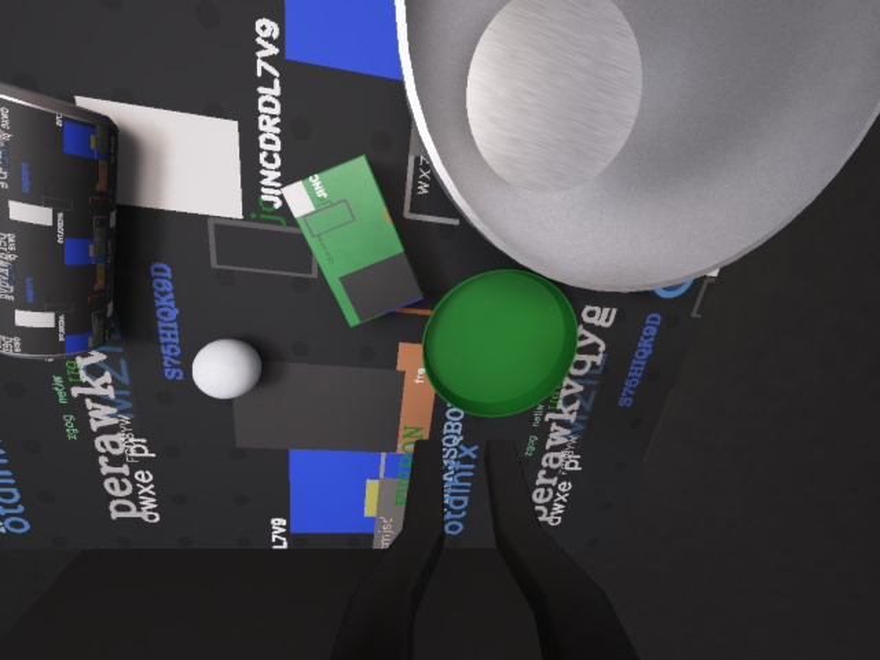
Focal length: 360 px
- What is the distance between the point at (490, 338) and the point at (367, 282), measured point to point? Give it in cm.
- 10.5 cm
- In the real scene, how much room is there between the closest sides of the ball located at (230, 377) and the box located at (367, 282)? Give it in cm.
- 7.1 cm
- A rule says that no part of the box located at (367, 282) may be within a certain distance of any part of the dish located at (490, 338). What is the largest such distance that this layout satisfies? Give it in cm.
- 1.4 cm
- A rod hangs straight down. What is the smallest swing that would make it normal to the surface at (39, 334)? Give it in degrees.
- 28 degrees
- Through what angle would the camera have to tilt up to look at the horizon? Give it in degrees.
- 69 degrees
